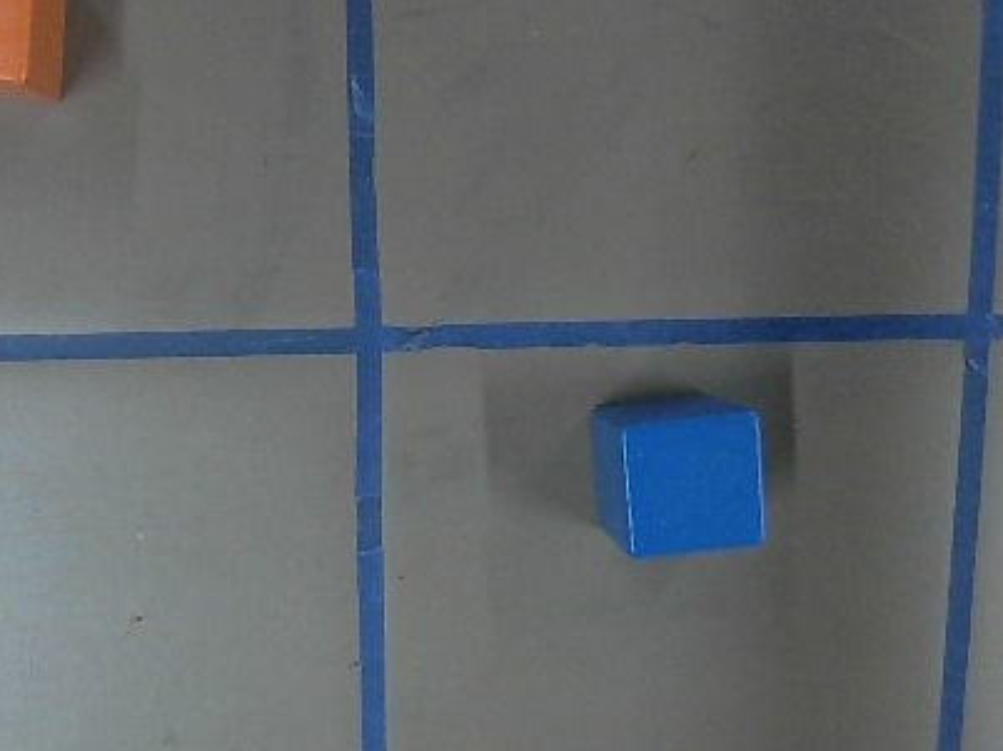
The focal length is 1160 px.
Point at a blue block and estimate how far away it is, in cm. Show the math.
Pixel: (677, 457)
Edge pixels: (596, 484), (763, 467)
Apparent size = √((763 − 596)² + (484 − 467)²) = 168 px
Actual size ≈ 6.1 cm
Distance = focal length × actual size ÷ apparent size = 1160 × 6.1 ÷ 168 = 42.1 cm
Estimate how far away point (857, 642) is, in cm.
46.7
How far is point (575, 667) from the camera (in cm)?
46.8
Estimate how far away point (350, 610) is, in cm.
46.3
